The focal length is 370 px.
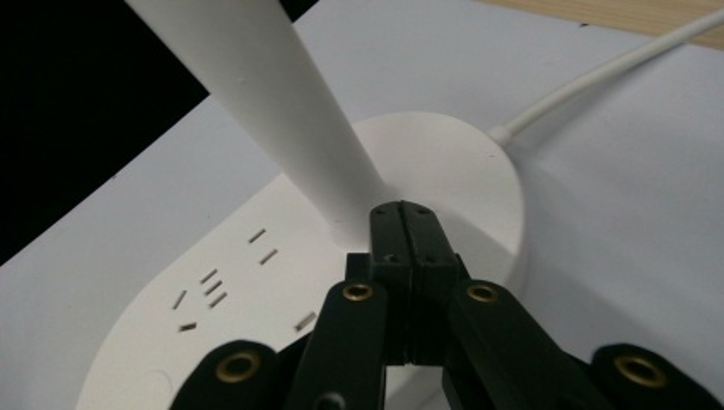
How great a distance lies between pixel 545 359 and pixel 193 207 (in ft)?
0.709

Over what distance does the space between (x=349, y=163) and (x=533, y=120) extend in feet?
0.300

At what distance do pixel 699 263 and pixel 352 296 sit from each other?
112 millimetres

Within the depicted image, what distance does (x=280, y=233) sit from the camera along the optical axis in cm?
14.2

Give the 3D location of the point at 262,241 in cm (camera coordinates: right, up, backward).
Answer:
(-3.8, -1.4, -14.4)

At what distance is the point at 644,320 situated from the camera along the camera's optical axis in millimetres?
109

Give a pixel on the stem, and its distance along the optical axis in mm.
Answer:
[282, 110], 80 mm

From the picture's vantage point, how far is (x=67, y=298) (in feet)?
0.743

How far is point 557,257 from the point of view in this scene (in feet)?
0.421

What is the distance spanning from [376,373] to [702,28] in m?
0.196

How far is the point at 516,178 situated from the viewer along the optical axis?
11.8 centimetres

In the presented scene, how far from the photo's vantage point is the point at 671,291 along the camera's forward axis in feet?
0.361

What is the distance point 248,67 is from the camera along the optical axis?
71 mm

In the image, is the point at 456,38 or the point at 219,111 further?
the point at 219,111

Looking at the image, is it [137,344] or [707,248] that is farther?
[137,344]

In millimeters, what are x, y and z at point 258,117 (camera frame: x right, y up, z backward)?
(-22, 19, -80)

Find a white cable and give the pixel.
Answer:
(598, 77)

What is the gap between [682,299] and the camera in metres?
0.108

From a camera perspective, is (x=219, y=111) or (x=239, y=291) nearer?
(x=239, y=291)
